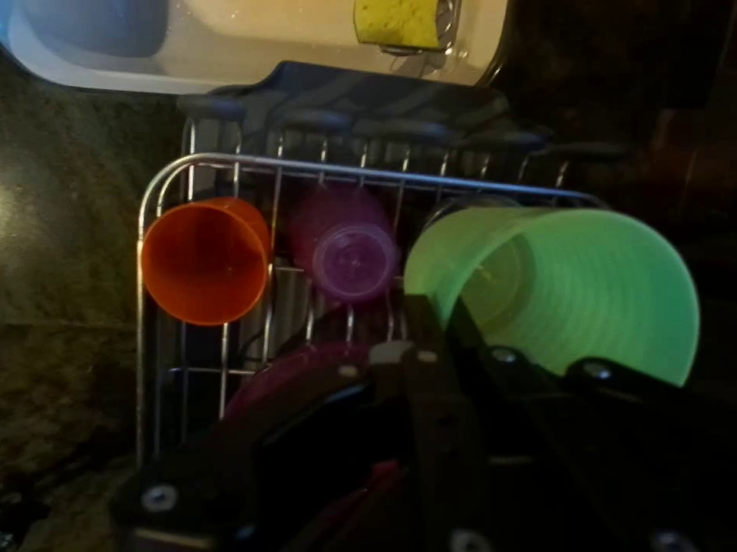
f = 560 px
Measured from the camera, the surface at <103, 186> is 0.44 m away.
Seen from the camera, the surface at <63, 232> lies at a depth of 0.44 m.
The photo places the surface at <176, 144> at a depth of 0.44 m.
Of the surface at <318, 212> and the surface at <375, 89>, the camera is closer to the surface at <318, 212>.
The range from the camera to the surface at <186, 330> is 0.44 m.
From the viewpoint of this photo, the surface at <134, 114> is 0.42 m away.
